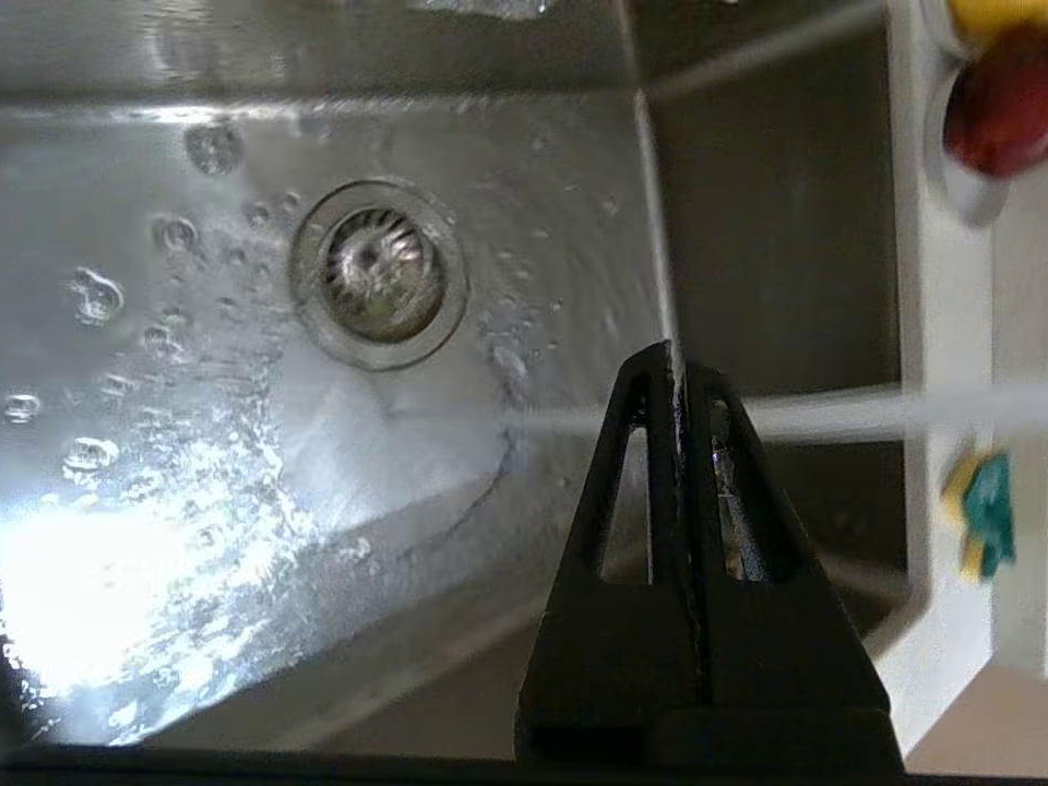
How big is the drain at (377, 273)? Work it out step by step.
Actual size ≈ 12.0 cm
Edge pixels: (355, 184), (400, 366)
Apparent size = √((400 − 355)² + (366 − 184)²) = 187 px
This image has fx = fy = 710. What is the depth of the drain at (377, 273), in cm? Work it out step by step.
Distance from the camera = focal length × actual size / apparent size = 710 × 12.0 / 187 = 45.6 cm
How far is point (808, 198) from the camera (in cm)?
52.2
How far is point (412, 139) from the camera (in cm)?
46.5
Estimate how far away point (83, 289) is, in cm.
36.3
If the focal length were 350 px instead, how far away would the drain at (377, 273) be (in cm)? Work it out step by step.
Distance from the camera = focal length × actual size / apparent size = 350 × 12.0 / 187 = 22.5 cm
